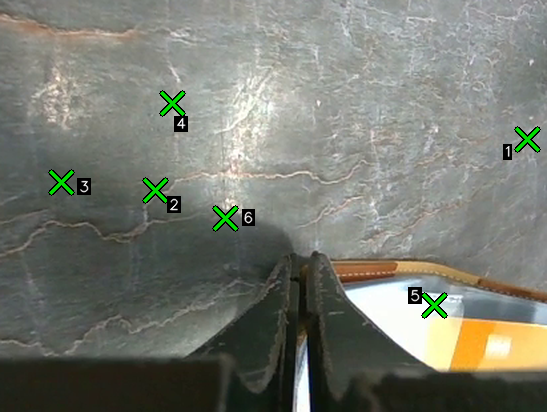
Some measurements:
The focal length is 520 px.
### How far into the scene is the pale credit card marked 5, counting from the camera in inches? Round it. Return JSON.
{"estimate_in": 7}

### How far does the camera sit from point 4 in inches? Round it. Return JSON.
{"estimate_in": 5}

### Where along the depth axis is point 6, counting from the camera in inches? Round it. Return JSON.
{"estimate_in": 5}

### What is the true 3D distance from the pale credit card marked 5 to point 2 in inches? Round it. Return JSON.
{"estimate_in": 4}

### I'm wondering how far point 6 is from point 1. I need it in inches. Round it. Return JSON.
{"estimate_in": 6}

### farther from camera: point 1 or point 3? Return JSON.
{"estimate": "point 1"}

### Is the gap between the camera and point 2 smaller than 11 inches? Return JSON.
{"estimate": true}

